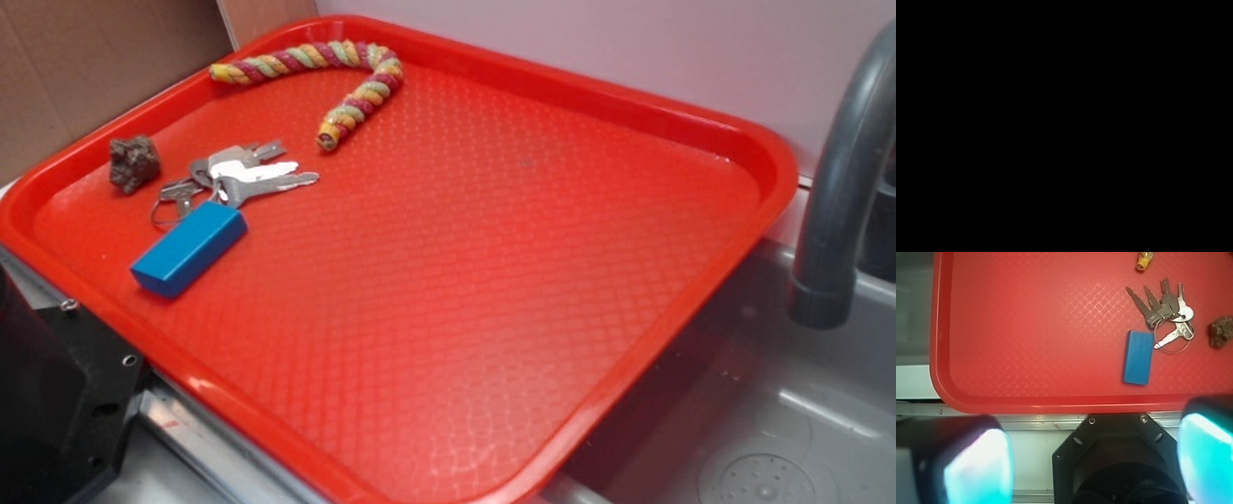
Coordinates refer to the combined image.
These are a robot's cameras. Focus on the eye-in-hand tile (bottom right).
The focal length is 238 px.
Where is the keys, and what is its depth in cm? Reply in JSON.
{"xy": [1165, 312], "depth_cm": 29.6}
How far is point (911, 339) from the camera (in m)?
0.300
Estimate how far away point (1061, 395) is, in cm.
29.4
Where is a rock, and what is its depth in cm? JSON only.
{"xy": [1223, 331], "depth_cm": 28.6}
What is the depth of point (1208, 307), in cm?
30.4
